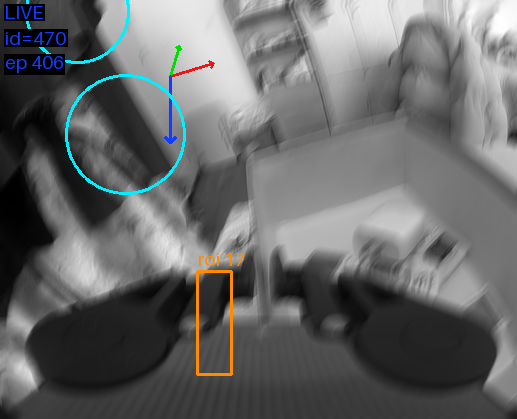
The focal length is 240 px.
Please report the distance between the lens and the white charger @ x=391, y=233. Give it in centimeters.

About 17.1cm.

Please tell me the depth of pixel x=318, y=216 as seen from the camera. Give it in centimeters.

Estimated at 30.6cm.

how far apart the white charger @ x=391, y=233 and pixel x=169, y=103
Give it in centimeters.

Just about 228.3cm.

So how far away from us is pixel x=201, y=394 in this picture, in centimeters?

3.6cm.

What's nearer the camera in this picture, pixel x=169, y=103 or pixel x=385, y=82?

Pixel x=385, y=82 is in front.

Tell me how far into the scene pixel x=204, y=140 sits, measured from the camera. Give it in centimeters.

It's roughly 226.5cm from the lens.

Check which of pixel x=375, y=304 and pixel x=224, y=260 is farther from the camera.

Pixel x=224, y=260 is further away.

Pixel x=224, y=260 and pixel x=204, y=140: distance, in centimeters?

About 212.7cm apart.

